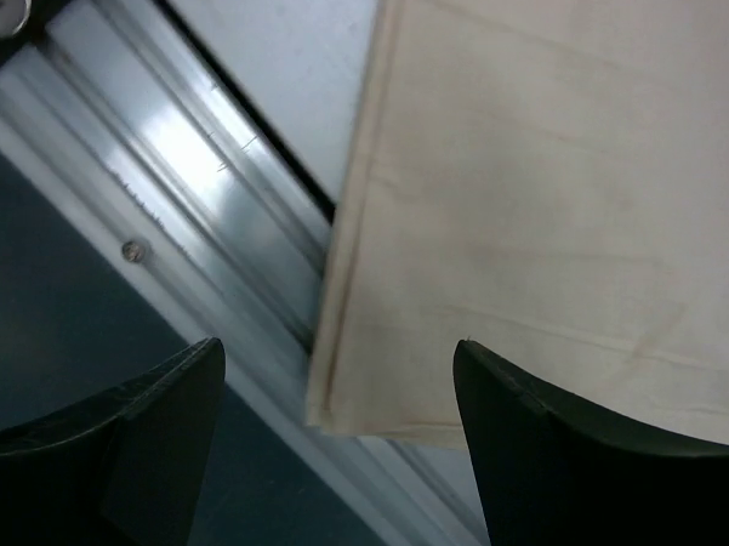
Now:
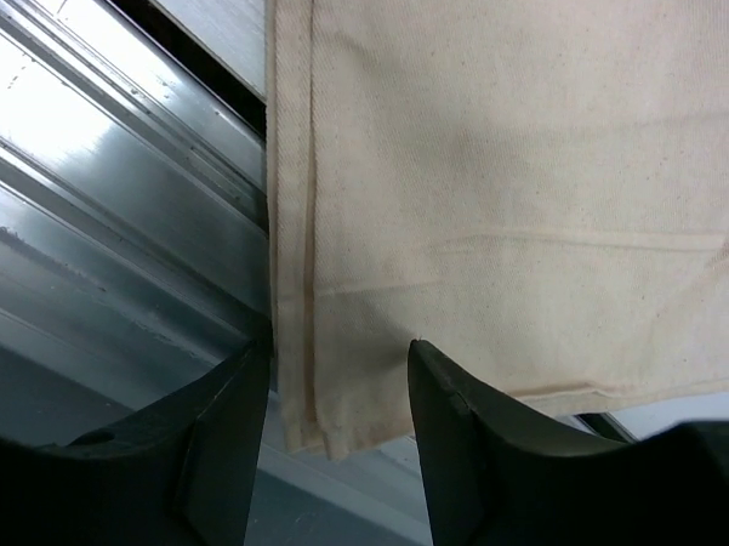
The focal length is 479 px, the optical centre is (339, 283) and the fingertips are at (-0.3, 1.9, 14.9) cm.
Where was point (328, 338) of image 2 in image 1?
[348, 352]
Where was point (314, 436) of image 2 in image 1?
[325, 418]
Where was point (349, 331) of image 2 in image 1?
[361, 350]
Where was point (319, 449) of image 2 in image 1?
[326, 428]
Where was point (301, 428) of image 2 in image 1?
[317, 411]
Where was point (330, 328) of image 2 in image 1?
[350, 346]
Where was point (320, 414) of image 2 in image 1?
[332, 403]
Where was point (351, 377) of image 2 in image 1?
[354, 381]
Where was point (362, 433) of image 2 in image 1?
[358, 424]
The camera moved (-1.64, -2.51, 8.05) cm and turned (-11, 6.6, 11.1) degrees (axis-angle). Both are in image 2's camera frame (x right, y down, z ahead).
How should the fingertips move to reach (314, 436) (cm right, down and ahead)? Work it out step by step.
In image 1: (325, 418)
Lens distortion: small
Without the rotation = (325, 418) rotated by (11, -6.6, -11.1) degrees = (288, 329)
Parallax in y = 329 - 436 = -107 px
Pixels from centre = 329 - 283 = 46 px
Depth = (focal length · move down - pixels from centre · move ahead) / parallax = (479 · (-2.51) - 46 · 8.05) / (-107) = (-1202.29 - 370.3) / (-107) = -1572.59 / (-107) = 14.7 cm
Right of the camera = (x - centre x) · depth / focal length = (314 - 339) · 14.7 / 479 = -0.8 cm
Down from the camera = (y - centre y) · depth / focal length = (436 - 283) · 14.7 / 479 = 4.7 cm
From the fingertips = (right, down, depth) - fingertips = (-0.8, 4.7, 14.7) - (-0.3, 1.9, 14.9) = (-0.5, 2.8, -0.2) cm
Between the fingers? maybe
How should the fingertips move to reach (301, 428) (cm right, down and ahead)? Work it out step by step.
In image 1: (317, 411)
Lens distortion: small
Without the rotation = (317, 411) rotated by (11, -6.6, -11.1) degrees = (279, 324)
Parallax in y = 324 - 428 = -104 px
Pixels from centre = 324 - 283 = 41 px
Depth = (focal length · move down - pixels from centre · move ahead) / parallax = (479 · (-2.51) - 41 · 8.05) / (-104) = (-1202.29 - 330.05) / (-104) = -1532.34 / (-104) = 14.7 cm
Right of the camera = (x - centre x) · depth / focal length = (301 - 339) · 14.7 / 479 = -1.2 cm
Down from the camera = (y - centre y) · depth / focal length = (428 - 283) · 14.7 / 479 = 4.4 cm
From the fingertips = (right, down, depth) - fingertips = (-1.2, 4.4, 14.7) - (-0.3, 1.9, 14.9) = (-0.9, 2.5, -0.2) cm
Between the fingers? maybe
